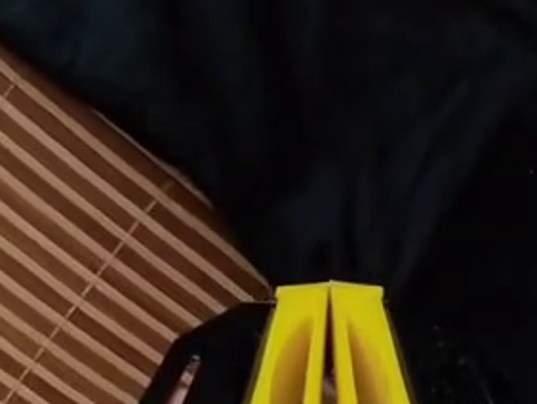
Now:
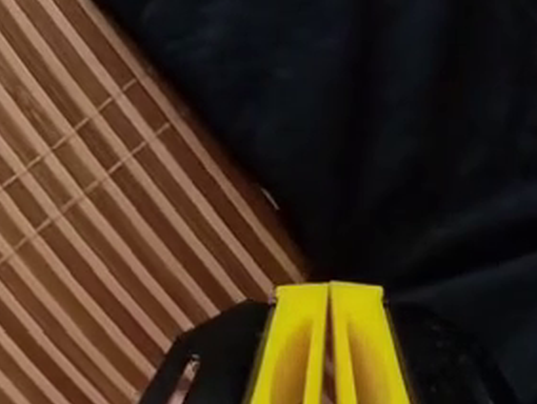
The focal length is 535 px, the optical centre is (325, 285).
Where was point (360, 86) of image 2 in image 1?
[174, 6]
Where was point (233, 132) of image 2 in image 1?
[66, 75]
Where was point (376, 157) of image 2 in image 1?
[202, 64]
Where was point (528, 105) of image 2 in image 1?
out of view
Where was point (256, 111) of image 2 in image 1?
[82, 52]
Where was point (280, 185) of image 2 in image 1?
[117, 110]
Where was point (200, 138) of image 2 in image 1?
[42, 89]
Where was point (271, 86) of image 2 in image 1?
[91, 27]
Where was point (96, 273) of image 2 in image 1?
out of view
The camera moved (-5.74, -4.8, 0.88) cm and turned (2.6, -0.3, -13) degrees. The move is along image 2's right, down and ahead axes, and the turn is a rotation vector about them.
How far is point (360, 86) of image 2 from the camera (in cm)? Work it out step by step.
Same point in image 1: (174, 6)
Lens distortion: too large to triangulate
Estimated depth: about 23.4 cm
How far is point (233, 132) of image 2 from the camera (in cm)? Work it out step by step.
Same point in image 1: (66, 75)
Lens distortion: too large to triangulate
Estimated depth: about 22.1 cm
